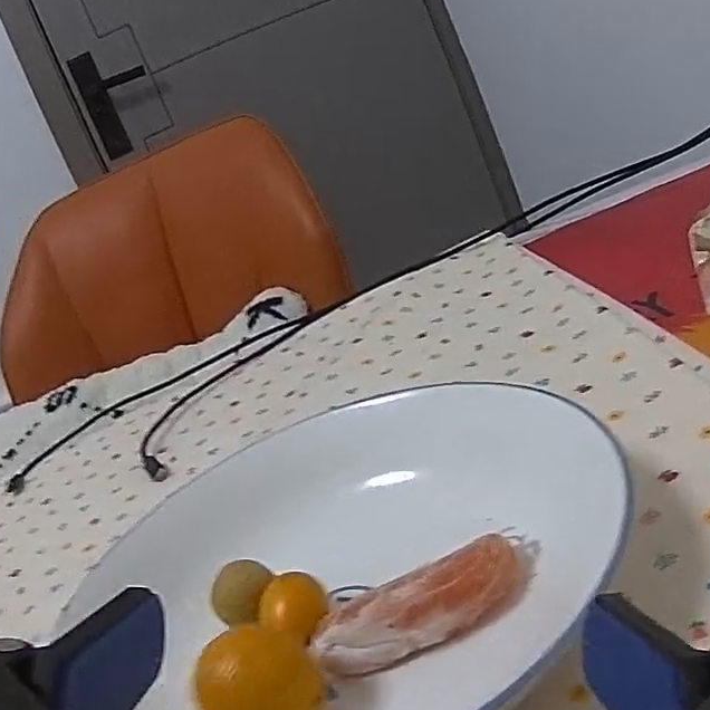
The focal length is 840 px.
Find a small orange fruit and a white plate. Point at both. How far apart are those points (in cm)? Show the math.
Small orange fruit: pixel (261, 691), depth ≈ 22.5 cm
White plate: pixel (373, 490), depth ≈ 33.2 cm
Offset across the image ≈ 5.7 cm
Depth offset = 33.2 − 22.5 = 10.7 cm
Total distance = √(offset across the image² + depth offset²) = √(5.7² + 10.7²) = 12.1 cm
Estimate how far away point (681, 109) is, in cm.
108.0
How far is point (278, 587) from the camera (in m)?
0.271
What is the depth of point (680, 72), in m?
1.033
